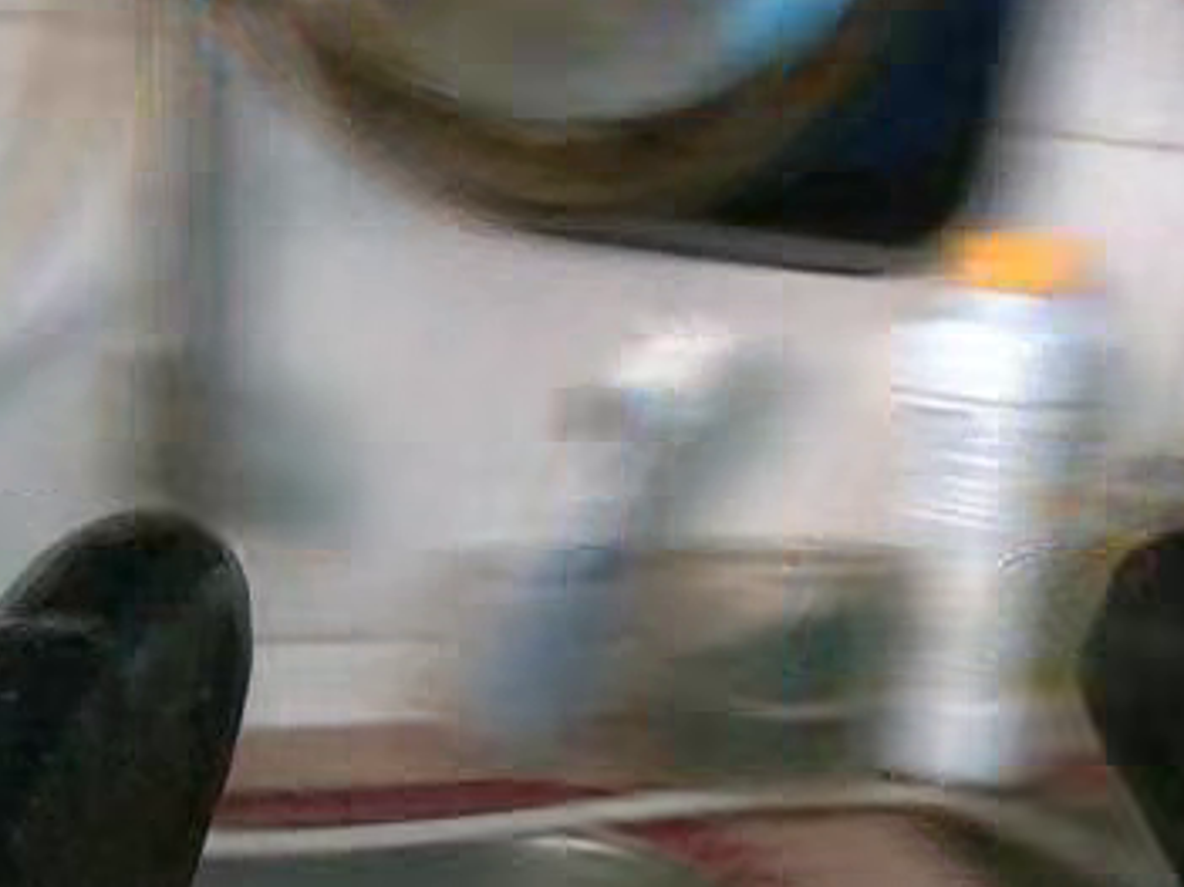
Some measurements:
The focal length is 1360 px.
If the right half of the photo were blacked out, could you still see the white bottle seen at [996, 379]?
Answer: No
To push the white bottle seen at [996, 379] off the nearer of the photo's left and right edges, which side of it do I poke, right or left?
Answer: Left
